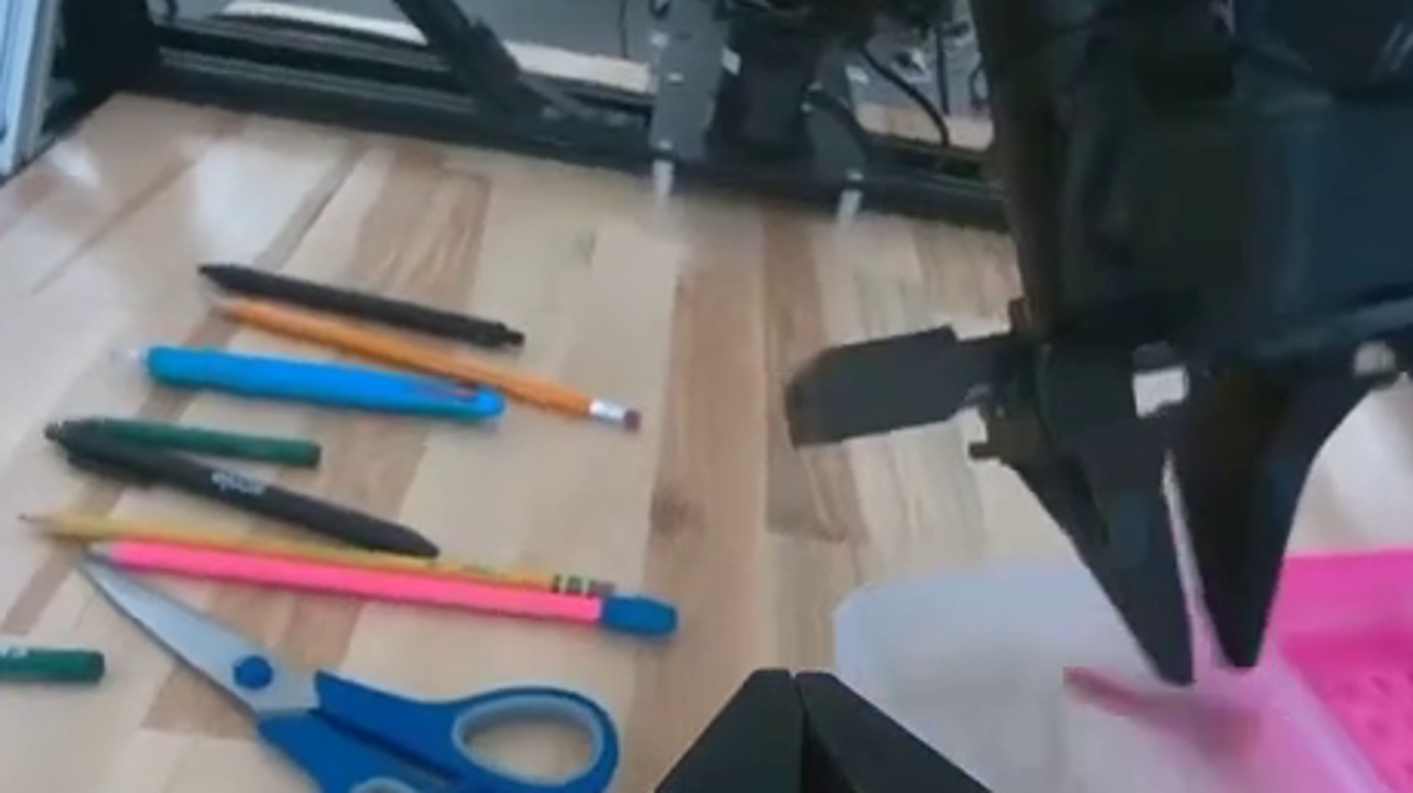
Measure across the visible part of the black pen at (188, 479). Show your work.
Actual span ≈ 14.2 cm
Edge pixels: (48, 435), (432, 557)
Apparent span = √((432 − 48)² + (557 − 435)²) = 403 px
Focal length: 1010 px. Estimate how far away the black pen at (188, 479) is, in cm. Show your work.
Distance from the camera = focal length × actual span / apparent span = 1010 × 14.2 / 403 = 35.6 cm
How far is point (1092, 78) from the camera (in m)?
0.223
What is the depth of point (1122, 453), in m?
0.235
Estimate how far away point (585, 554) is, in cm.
34.7
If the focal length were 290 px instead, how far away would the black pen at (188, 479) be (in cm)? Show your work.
Distance from the camera = focal length × actual span / apparent span = 290 × 14.2 / 403 = 10.2 cm
